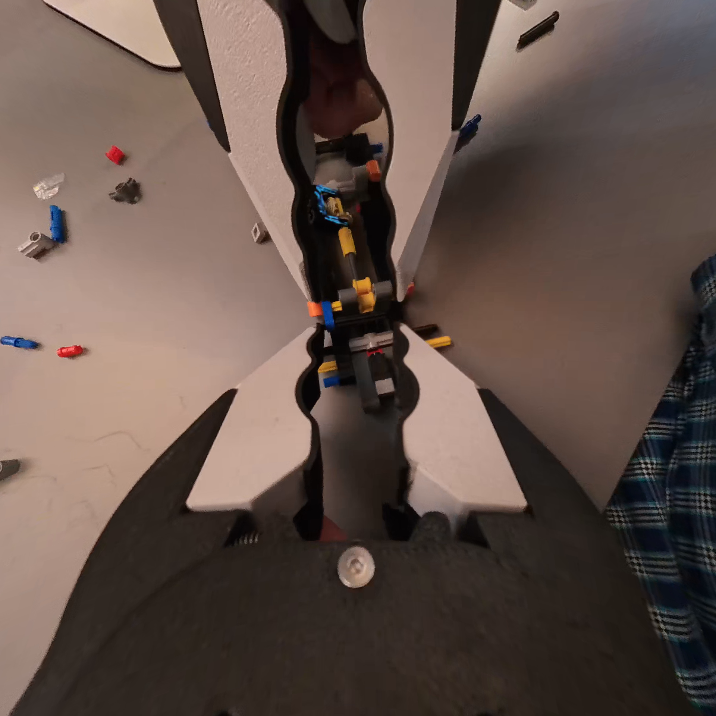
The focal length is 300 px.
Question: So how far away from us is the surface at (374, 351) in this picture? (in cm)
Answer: 15.2 cm.

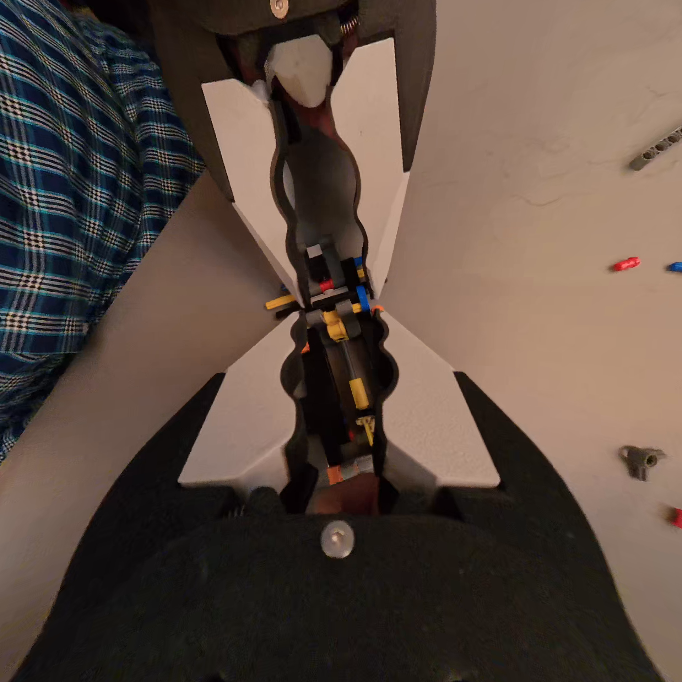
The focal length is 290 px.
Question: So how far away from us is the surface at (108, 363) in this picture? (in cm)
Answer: 19.3 cm.

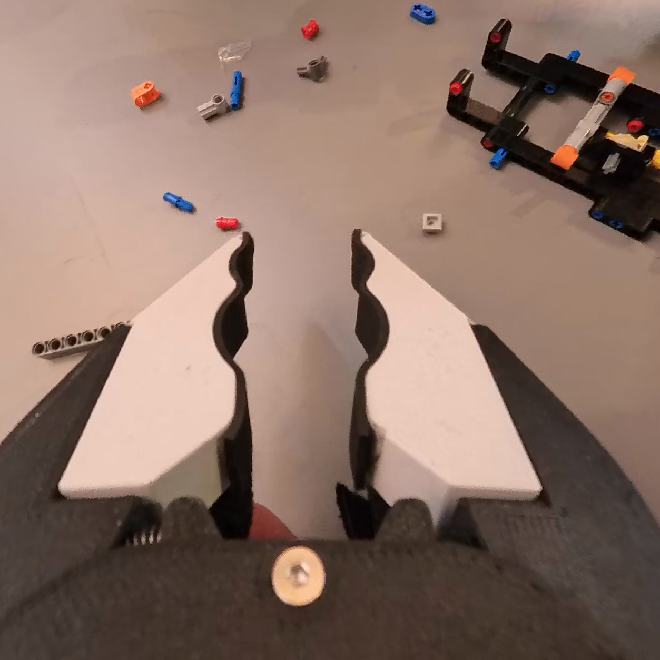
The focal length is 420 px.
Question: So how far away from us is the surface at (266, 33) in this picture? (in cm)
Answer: 23.2 cm.

